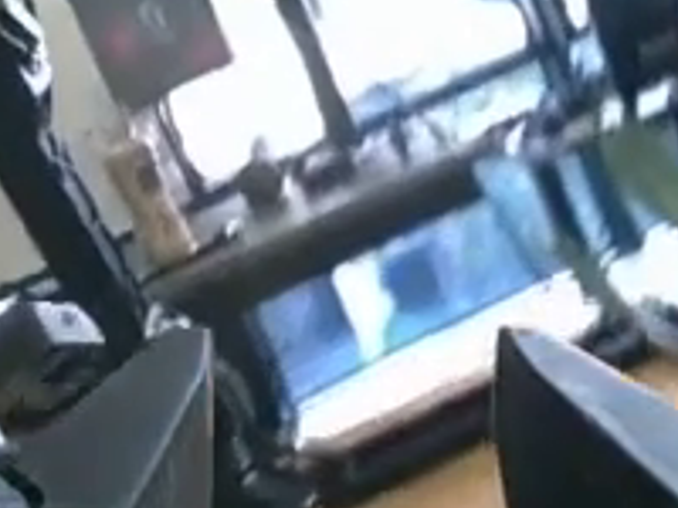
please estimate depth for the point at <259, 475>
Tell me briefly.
Maybe 0.81 meters.

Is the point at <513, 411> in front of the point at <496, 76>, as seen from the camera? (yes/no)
yes

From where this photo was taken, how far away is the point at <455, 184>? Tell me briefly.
Looks like 1.27 meters.

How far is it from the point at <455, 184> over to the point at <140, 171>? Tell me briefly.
Roughly 0.41 meters.

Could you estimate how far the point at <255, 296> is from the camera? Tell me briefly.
The depth is 1.18 meters.

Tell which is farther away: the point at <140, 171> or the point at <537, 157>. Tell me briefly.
The point at <537, 157>, by depth.

